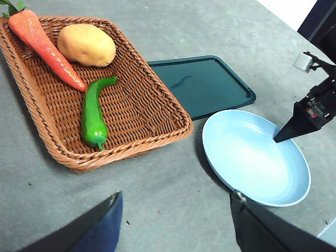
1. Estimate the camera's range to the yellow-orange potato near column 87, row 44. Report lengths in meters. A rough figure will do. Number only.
0.43
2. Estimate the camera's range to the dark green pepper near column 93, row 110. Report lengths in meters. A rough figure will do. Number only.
0.37
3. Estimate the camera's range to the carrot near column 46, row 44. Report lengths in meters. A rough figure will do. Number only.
0.40
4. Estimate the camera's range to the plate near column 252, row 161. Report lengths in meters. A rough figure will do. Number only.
0.48
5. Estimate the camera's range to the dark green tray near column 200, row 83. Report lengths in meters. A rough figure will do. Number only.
0.57
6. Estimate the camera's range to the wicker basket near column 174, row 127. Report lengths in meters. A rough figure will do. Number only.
0.40
